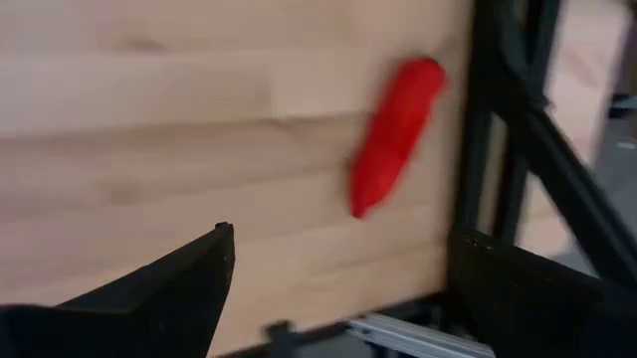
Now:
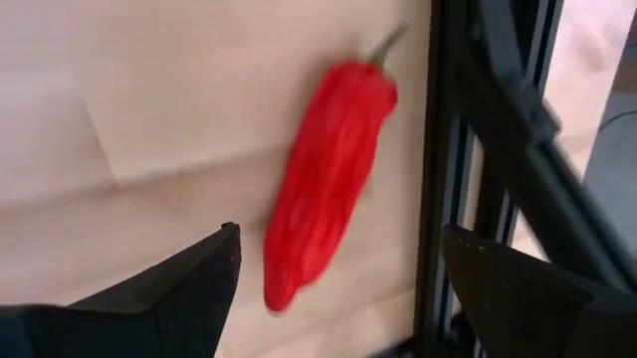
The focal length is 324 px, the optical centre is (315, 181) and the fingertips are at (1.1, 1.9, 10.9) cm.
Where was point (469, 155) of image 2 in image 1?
[491, 129]
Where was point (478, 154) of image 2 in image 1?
[500, 130]
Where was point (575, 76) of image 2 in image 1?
[572, 83]
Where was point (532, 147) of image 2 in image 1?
[531, 112]
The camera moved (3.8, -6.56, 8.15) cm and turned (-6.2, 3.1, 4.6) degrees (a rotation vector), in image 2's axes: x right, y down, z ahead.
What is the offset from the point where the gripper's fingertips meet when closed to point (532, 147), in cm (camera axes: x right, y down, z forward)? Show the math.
Same point in image 1: (531, 112)
Lens distortion: small
Without the rotation = (531, 112) rotated by (6.2, -3.1, -4.6) degrees = (505, 61)
Disparity in y = 61 - 147 = -86 px
Pixels from centre = 61 - 181 = -120 px
Depth = (focal length × move down - pixels from centre × move ahead) / disparity = (324 × (-6.56) - (-120) × 8.15) / (-86) = (-2125.44 - (-978)) / (-86) = -1147.44 / (-86) = 13.3 cm
Right of the camera = (x - centre x) × depth / focal length = (532 - 315) × 13.3 / 324 = 8.9 cm
Down from the camera = (y - centre y) × depth / focal length = (147 - 181) × 13.3 / 324 = -1.4 cm
From the fingertips = (right, down, depth) - fingertips = (8.9, -1.4, 13.3) - (1.1, 1.9, 10.9) = (7.8, -3.3, 2.4) cm
Would the fingertips close on that exact spot? no
